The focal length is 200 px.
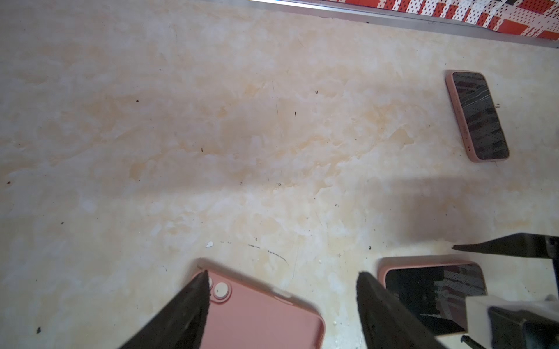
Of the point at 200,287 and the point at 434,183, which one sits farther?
the point at 434,183

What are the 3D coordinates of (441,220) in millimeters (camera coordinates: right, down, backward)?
(220, 63, -276)

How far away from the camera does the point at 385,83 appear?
31.2cm

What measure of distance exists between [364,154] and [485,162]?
0.681 feet

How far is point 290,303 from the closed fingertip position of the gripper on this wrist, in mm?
143

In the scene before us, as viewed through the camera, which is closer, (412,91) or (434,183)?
(434,183)

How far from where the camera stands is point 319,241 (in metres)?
0.24

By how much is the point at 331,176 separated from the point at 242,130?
128 millimetres

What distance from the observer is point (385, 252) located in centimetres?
25.0

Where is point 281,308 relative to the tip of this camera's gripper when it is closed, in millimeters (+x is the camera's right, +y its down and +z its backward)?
(-1, 88, -119)

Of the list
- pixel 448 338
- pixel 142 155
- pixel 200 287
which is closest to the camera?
pixel 200 287

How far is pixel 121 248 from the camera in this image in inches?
7.81

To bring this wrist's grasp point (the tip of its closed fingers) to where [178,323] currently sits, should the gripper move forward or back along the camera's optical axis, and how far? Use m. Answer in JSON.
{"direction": "back", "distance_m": 0.026}

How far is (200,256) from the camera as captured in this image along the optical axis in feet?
0.69

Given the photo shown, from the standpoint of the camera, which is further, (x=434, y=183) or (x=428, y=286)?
(x=434, y=183)

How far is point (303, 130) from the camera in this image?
10.50 inches

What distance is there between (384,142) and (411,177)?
61 mm

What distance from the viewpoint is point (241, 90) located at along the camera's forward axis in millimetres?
263

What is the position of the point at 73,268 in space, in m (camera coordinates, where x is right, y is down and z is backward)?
(-0.201, 0.086, -0.188)

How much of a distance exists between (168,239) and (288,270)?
0.13 metres

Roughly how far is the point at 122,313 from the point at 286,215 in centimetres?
18.3

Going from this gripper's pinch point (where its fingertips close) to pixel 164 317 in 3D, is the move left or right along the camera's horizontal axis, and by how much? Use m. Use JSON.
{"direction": "left", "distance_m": 0.039}

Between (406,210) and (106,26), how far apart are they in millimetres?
450

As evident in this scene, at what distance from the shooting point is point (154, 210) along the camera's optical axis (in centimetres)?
21.2

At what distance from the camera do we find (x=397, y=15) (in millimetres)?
382

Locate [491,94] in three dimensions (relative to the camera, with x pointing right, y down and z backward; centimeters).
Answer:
(37.3, -13.1, -35.4)

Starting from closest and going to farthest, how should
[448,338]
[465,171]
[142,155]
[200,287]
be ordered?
1. [200,287]
2. [142,155]
3. [448,338]
4. [465,171]
